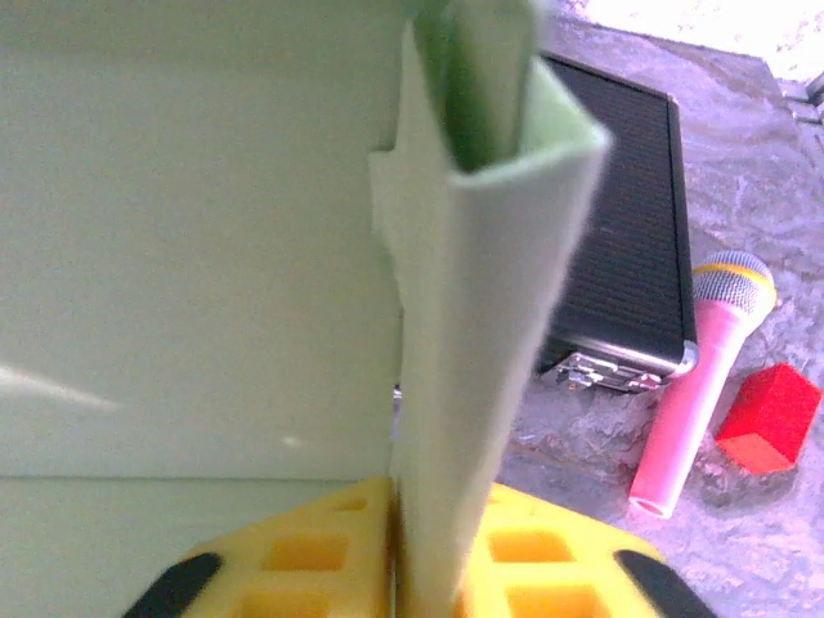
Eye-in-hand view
Input: The black textured case at column 625, row 309: how far in front of the fingers, along the direction the hand points?
Options: 105.7 centimetres | 56.1 centimetres | 15.8 centimetres | 29.8 centimetres
Output: 15.8 centimetres
Input: Is the black textured case at column 625, row 309 further left than the gripper is?
Options: Yes | No
Output: No
Input: left/right distance from the fingertips to the pink tube at column 722, row 325
Options: left by 18.4 centimetres | right by 18.4 centimetres
Output: right by 18.4 centimetres
